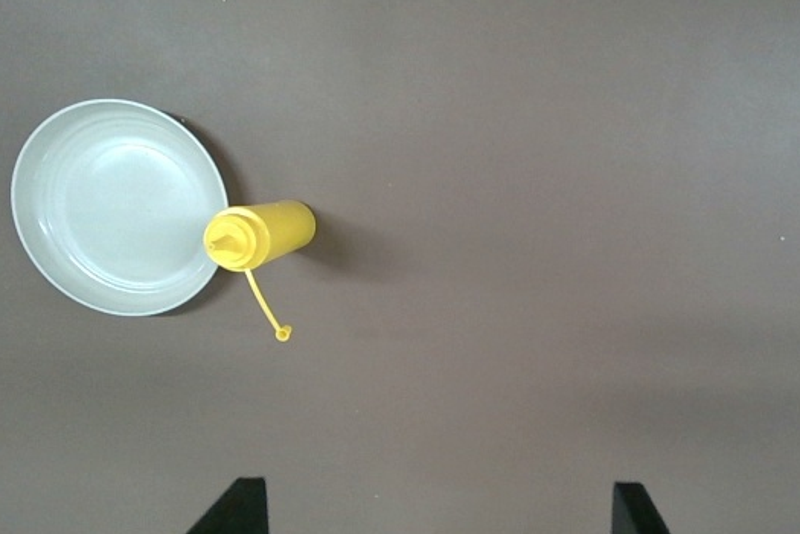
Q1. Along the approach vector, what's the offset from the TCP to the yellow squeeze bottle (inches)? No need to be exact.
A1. The yellow squeeze bottle is 10 inches ahead.

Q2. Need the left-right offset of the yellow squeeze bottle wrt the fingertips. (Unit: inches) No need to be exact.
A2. Roughly 6 inches left.

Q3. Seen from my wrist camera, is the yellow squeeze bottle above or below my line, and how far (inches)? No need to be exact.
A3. Moving 2 inches up aligns it.

